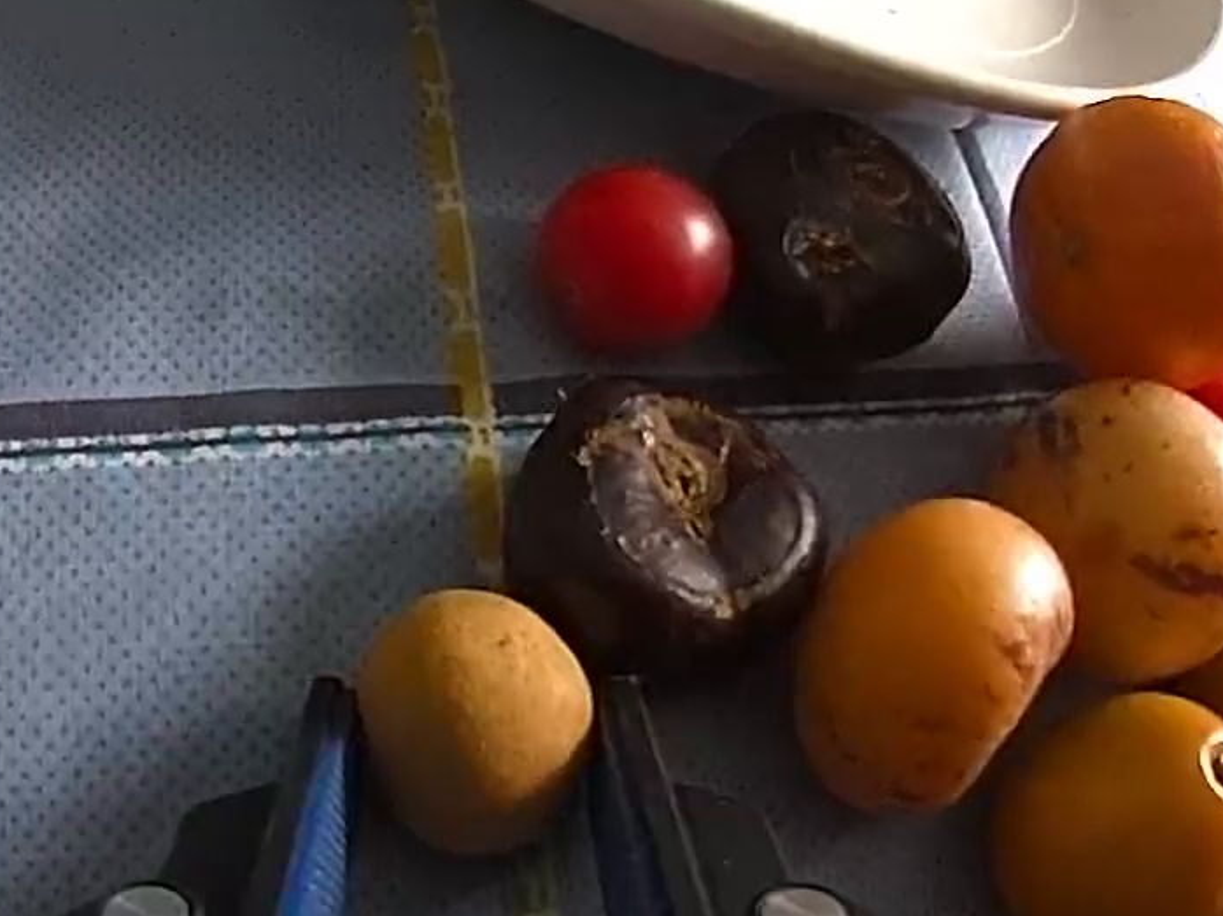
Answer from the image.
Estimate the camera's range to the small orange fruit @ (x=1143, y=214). 127 mm
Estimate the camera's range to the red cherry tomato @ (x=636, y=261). 141 mm
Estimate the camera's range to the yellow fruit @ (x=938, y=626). 112 mm
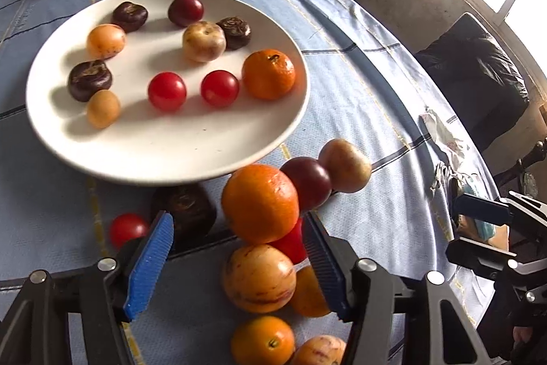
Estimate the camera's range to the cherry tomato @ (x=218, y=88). 186 mm
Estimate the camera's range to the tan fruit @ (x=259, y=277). 120 mm
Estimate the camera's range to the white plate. 174 mm
